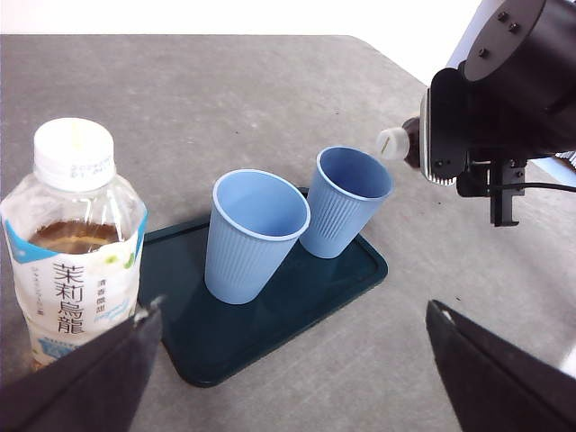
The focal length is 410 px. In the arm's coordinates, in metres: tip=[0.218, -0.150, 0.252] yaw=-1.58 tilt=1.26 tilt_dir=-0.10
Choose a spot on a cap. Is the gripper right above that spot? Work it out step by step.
Cap: pixel (73, 148)
Going straight down, the gripper lands: below the picture
Offset right in the picture ≈ -0.094 m
Offset up in the picture ≈ 0.074 m
Picture right, in the arm's axes = (cos(yaw), sin(yaw)) = (cos(-1.58), sin(-1.58)) = (-0.009, -1.000)
Picture up, in the arm's axes = (-sin(yaw), cos(yaw)) = (1.000, -0.009)
Move = offset right × picture right + offset up × picture up = -0.094 × (-0.009, -1.000) + 0.074 × (1.000, -0.009) = (0.075, 0.093) m
New position = tip + move = (0.218, -0.150) + (0.075, 0.093) = (0.293, -0.057) m
Distance to move = √(0.075² + 0.093²) = 0.119 m
Lined up (within 0.02 m)? 0.119 ≥ 0.02, so no
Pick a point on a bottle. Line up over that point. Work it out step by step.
Bottle: pixel (75, 218)
Going straight down, the gripper lands: below the picture
Offset right in the picture ≈ -0.092 m
Offset up in the picture ≈ 0.066 m
Picture right, in the arm's axes = (cos(yaw), sin(yaw)) = (cos(-1.58), sin(-1.58)) = (-0.009, -1.000)
Picture up, in the arm's axes = (-sin(yaw), cos(yaw)) = (1.000, -0.009)
Move = offset right × picture right + offset up × picture up = -0.092 × (-0.009, -1.000) + 0.066 × (1.000, -0.009) = (0.067, 0.091) m
New position = tip + move = (0.218, -0.150) + (0.067, 0.091) = (0.285, -0.059) m
Distance to move = √(0.067² + 0.091²) = 0.113 m
Lined up before moving (within 0.02 m)? 0.113 ≥ 0.02, so no
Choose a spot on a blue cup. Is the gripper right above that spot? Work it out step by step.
Blue cup: pixel (353, 184)
Going straight down, the gripper lands: below the picture
Offset right in the picture ≈ 0.105 m
Offset up in the picture ≈ 0.304 m
Picture right, in the arm's axes = (cos(yaw), sin(yaw)) = (cos(-1.58), sin(-1.58)) = (-0.009, -1.000)
Picture up, in the arm's axes = (-sin(yaw), cos(yaw)) = (1.000, -0.009)
Move = offset right × picture right + offset up × picture up = 0.105 × (-0.009, -1.000) + 0.304 × (1.000, -0.009) = (0.303, -0.108) m
New position = tip + move = (0.218, -0.150) + (0.303, -0.108) = (0.521, -0.258) m
Distance to move = √(0.303² + (-0.108)²) = 0.322 m
Lined up (within 0.02 m)? 0.322 ≥ 0.02, so no
